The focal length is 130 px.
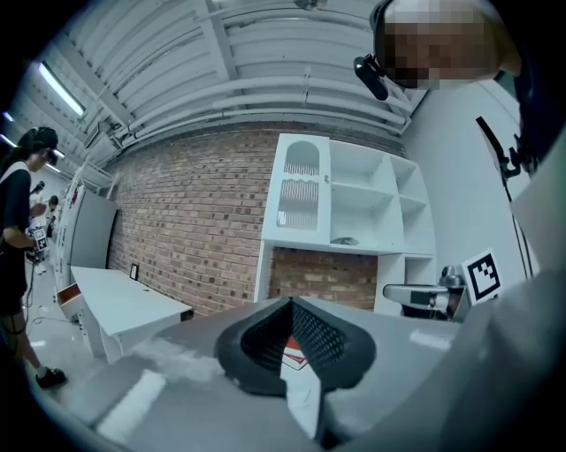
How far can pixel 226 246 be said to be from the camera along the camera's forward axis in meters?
0.891

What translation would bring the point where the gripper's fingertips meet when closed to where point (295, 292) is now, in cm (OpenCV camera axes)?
(6.0, 35.0, 69.4)

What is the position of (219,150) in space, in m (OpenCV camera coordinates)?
(-0.632, -0.769, 1.109)

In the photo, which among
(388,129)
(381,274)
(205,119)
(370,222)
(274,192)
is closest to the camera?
(274,192)

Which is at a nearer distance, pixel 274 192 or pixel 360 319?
pixel 360 319

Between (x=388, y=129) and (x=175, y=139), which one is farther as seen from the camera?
(x=175, y=139)

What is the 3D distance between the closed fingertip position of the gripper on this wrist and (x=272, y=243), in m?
0.537

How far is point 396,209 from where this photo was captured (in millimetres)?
598

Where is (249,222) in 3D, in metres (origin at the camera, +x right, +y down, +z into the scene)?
(-0.249, -0.053, 0.924)

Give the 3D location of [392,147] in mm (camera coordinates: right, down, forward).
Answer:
(1139, -873, 1063)

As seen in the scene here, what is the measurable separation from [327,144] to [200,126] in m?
1.615

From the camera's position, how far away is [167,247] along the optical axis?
0.907 meters

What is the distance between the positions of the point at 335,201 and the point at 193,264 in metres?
1.096

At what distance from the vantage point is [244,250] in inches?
34.68

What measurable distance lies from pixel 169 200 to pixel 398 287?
1565 mm

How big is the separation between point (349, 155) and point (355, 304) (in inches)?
39.07

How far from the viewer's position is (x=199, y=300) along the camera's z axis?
806 mm

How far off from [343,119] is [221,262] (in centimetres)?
178.8

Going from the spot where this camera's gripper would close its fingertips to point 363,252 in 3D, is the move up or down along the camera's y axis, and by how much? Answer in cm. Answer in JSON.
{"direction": "down", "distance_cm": 7.5}

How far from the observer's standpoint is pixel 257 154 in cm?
106.7

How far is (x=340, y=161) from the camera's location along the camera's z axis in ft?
2.734

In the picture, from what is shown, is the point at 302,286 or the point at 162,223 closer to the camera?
the point at 302,286

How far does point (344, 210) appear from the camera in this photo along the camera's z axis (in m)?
0.834

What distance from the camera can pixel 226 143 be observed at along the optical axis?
1129mm

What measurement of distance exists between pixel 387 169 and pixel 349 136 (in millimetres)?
702

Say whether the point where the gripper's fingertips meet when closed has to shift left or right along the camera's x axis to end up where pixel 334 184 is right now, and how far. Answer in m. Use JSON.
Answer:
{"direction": "right", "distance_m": 0.242}

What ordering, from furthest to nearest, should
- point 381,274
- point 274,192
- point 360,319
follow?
point 381,274
point 274,192
point 360,319
